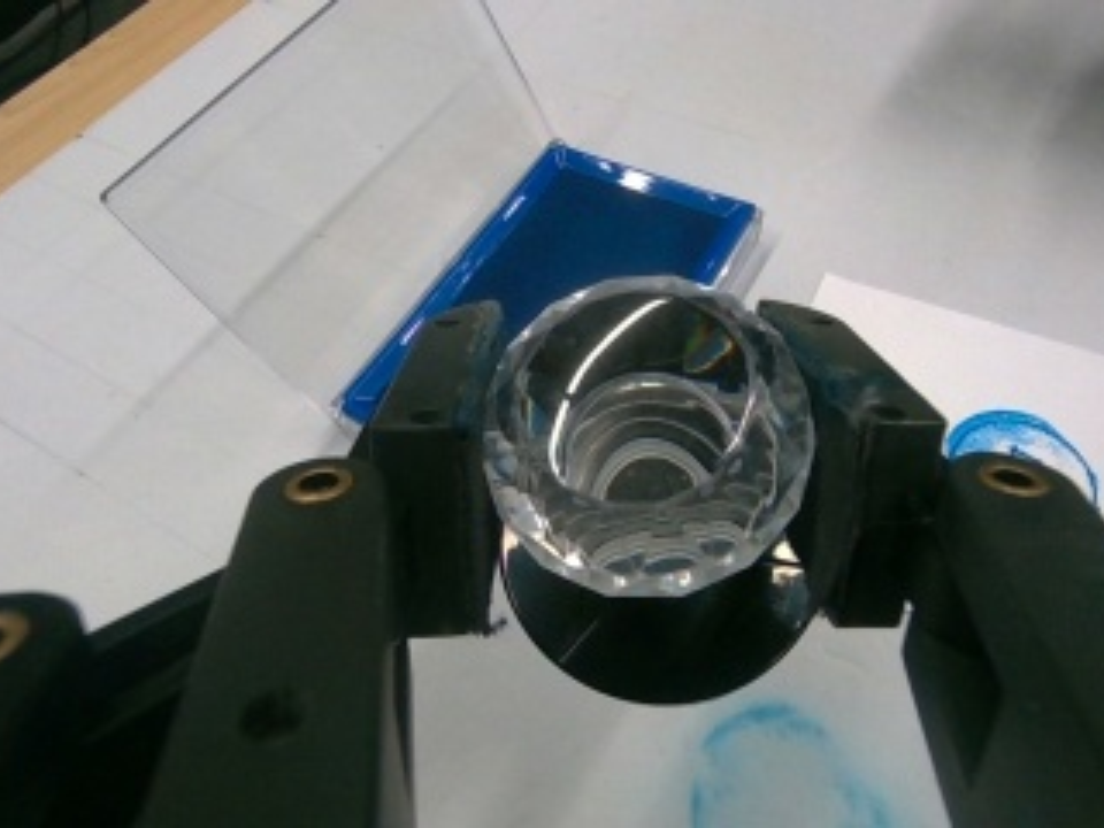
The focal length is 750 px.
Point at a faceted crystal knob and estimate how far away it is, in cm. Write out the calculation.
Location: (646, 426)
Opposite edges: (648, 277), (648, 595)
Span in pixels = 595 - 277 = 318 px
Real span ≈ 4.2 cm
Depth = focal length · real span / span in pixels = 750 · 4.2 / 318 = 9.9 cm
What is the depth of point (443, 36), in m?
0.245
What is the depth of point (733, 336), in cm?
9.9
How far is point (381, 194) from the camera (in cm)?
25.1
